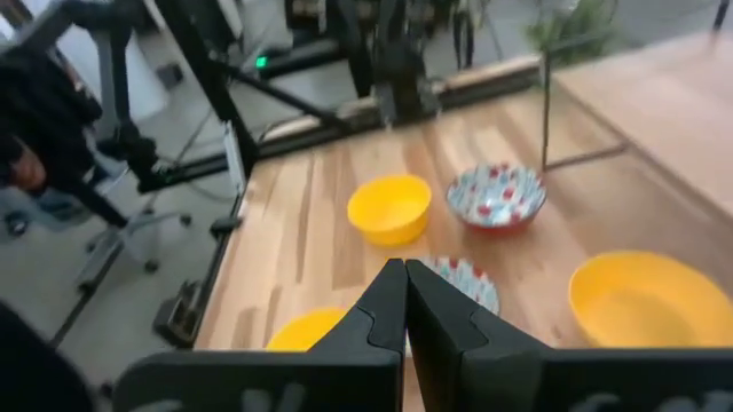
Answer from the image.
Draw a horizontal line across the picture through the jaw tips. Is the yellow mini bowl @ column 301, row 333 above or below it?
below
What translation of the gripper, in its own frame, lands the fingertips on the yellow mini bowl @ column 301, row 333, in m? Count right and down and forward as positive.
[-0.083, 0.212, 0.232]
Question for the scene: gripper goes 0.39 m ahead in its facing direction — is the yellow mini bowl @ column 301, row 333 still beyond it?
nope
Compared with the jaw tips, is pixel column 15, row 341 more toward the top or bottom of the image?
bottom
